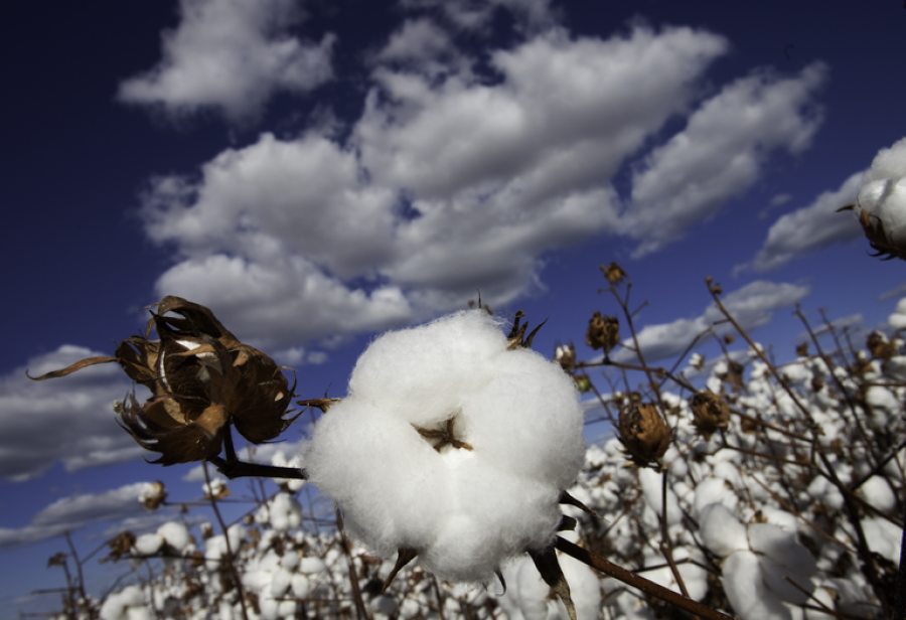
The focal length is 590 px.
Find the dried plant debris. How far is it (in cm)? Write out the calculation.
Location: (196, 384)
Edges: (37, 376), (293, 417)
Span in pixels = √((293 - 37)² + (417 - 376)²) = 259 px
Physical span ≈ 8.6 cm
Depth = focal length · physical span / span in pixels = 590 · 8.6 / 259 = 19.6 cm
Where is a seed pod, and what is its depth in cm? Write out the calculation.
Location: (643, 435)
Edges: (634, 406), (655, 468)
Span in pixels = √((655 - 634)² + (468 - 406)²) = 65 px
Physical span ≈ 3.5 cm
Depth = focal length · physical span / span in pixels = 590 · 3.5 / 65 = 31.8 cm
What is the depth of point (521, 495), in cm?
19.2
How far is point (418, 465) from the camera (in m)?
0.198
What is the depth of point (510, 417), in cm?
19.6
